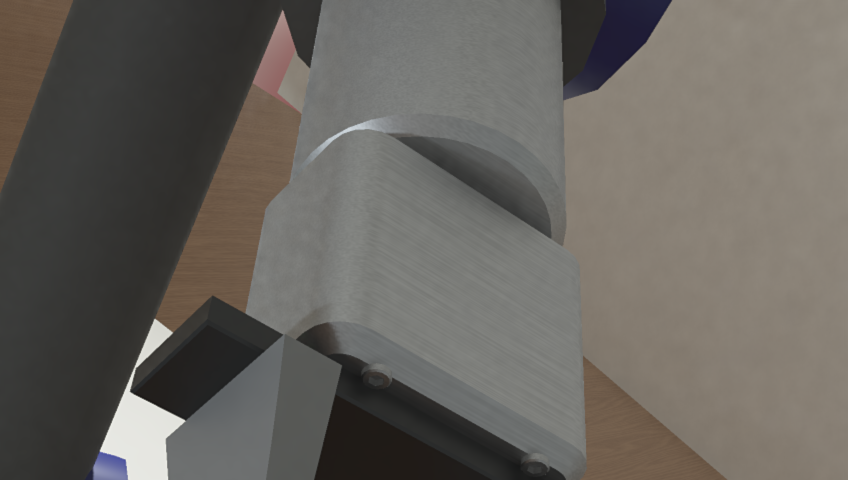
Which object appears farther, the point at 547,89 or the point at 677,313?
the point at 677,313

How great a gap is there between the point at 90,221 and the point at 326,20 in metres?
0.274

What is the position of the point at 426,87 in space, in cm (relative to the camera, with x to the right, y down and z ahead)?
(0.0, -2.9, 27.4)

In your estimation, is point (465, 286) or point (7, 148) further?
point (7, 148)

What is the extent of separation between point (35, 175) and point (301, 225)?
0.336m

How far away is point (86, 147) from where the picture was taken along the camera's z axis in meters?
0.555

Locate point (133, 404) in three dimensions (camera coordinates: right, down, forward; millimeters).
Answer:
(-219, 124, 1087)

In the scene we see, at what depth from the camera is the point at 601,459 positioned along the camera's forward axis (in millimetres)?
3567

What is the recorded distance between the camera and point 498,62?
0.937ft

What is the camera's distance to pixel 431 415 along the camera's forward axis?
0.238 meters

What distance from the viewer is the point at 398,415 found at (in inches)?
9.16

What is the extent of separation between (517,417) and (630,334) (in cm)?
400.1

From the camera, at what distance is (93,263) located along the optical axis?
56.7 cm

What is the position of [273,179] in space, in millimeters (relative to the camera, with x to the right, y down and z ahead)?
(-484, -195, 4641)

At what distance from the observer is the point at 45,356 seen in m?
0.576

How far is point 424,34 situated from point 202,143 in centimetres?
29.6

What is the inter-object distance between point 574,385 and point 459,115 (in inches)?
2.15

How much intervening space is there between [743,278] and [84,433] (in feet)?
11.379

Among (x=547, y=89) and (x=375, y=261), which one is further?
(x=547, y=89)

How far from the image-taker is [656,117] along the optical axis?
13.999ft

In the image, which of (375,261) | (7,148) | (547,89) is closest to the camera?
(375,261)

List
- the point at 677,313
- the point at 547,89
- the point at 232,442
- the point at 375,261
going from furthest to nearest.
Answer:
1. the point at 677,313
2. the point at 547,89
3. the point at 375,261
4. the point at 232,442

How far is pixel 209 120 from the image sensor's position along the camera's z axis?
56.6 centimetres
